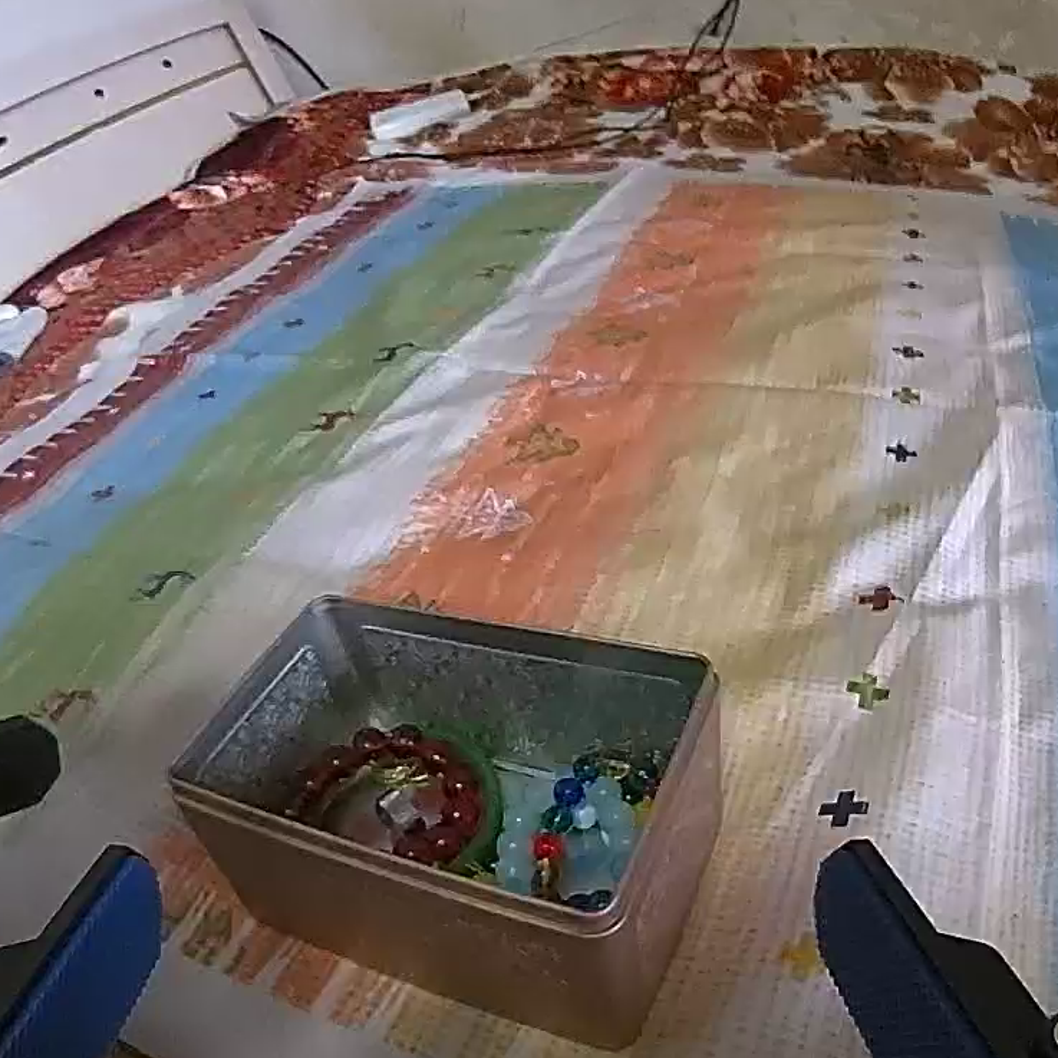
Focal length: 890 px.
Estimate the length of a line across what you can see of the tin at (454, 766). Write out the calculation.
Real span: about 11.4 cm
Edges: (386, 975), (501, 625)
Span in the image = sqrt((501 - 386)^2 + (975 - 625)^2) = 368 px
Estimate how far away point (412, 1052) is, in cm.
23.7
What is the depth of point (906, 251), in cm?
60.7
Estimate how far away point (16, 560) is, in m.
0.479
